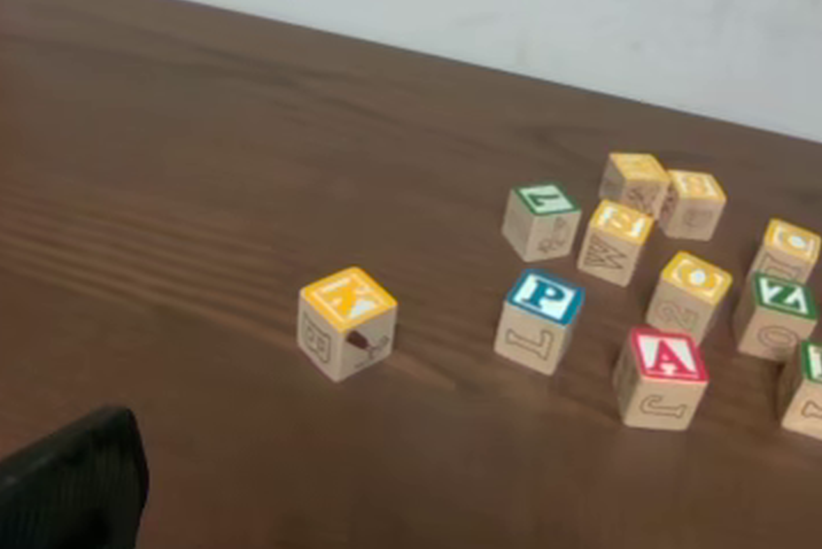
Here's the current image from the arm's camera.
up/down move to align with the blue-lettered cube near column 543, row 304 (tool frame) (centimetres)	down by 12.0
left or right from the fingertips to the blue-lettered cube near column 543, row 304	right
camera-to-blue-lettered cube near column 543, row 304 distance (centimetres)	33.1
